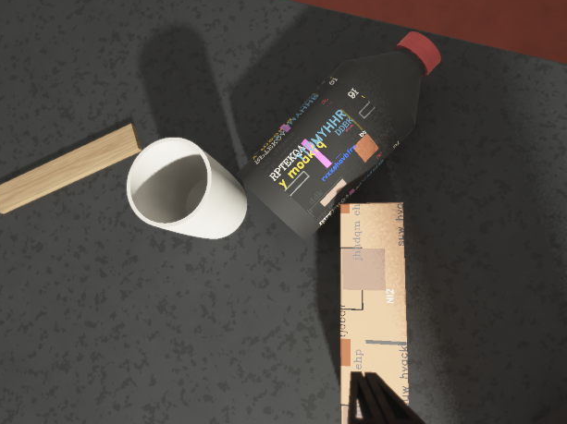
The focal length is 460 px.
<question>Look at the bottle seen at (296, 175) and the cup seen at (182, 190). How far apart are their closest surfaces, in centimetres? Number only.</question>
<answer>0.6</answer>
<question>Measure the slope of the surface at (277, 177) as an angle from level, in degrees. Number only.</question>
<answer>1</answer>
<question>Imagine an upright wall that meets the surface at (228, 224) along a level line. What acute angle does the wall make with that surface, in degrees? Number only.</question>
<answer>3</answer>
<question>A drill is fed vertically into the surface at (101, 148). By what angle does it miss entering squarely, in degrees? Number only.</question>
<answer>0</answer>
